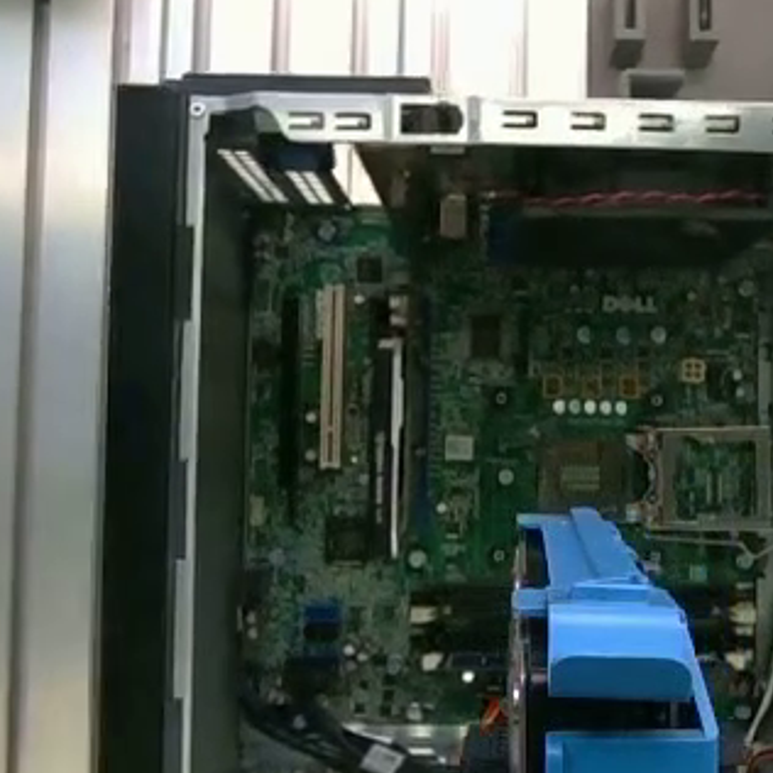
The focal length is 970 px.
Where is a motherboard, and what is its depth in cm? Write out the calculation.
Pixel: (443, 395)
Edge pixels: (503, 688), (516, 267)
Size in the image = √((516 - 503)² + (688 - 267)²) = 421 px
Actual size ≈ 19.8 cm
Depth = focal length × actual size / size in the image = 970 × 19.8 / 421 = 45.6 cm
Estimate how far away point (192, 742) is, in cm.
30.8
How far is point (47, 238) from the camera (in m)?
0.48
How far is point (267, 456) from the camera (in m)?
0.46
